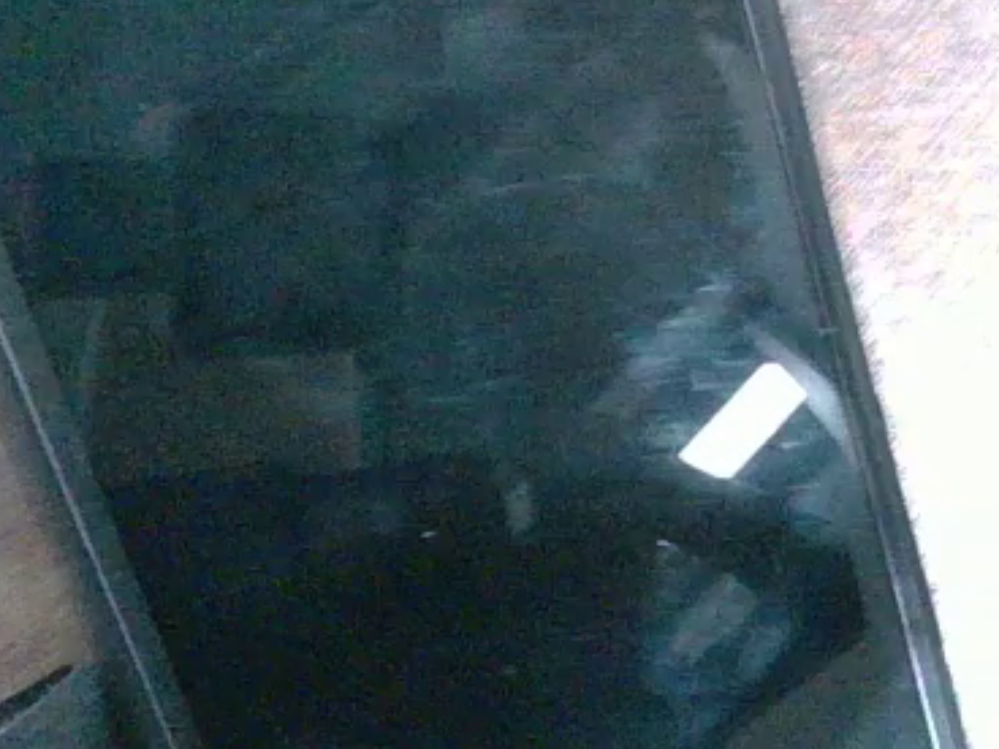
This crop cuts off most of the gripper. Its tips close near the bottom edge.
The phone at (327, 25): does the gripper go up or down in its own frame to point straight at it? up
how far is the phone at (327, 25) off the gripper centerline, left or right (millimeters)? 24 millimeters left
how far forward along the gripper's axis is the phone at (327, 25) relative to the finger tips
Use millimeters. 29 millimeters
